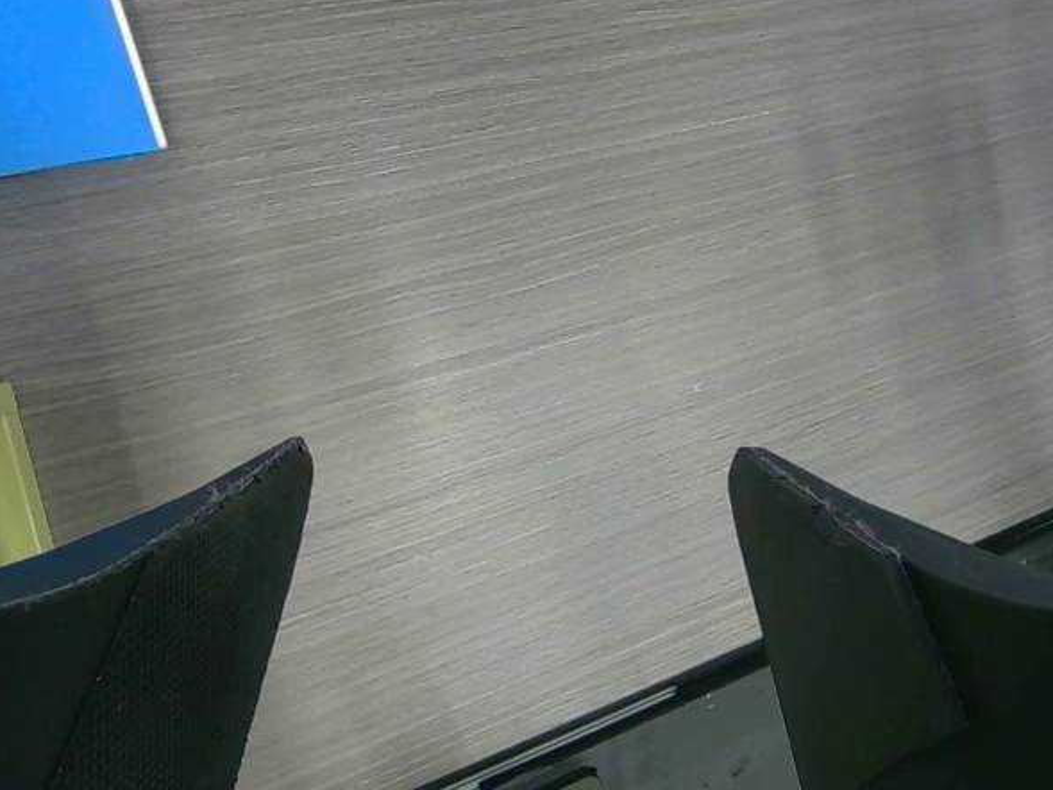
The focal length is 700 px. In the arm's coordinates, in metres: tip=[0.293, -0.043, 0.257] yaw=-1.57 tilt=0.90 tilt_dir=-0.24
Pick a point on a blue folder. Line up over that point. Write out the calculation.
Blue folder: at (58, 83)
Going straight down, the gripper lands at: (400, 393)
Error right in the image ≈ -0.156 m
Error up in the image ≈ 0.144 m
Image right, in the arm's axes = (cos(yaw), sin(yaw)) = (cos(-1.57), sin(-1.57)) = (0.001, -1.000)
Image up, in the arm's axes = (-sin(yaw), cos(yaw)) = (1.000, 0.001)
Move = error right × image right + error up × image up = -0.156 × (0.001, -1.000) + 0.144 × (1.000, 0.001) = (0.144, 0.156) m
Goal = tip + move = (0.293, -0.043) + (0.144, 0.156) = (0.437, 0.113) m
Length of the move = √(0.144² + 0.156²) = 0.212 m
Lined up to begin with (within 0.02 m)? 0.212 ≥ 0.02, so no
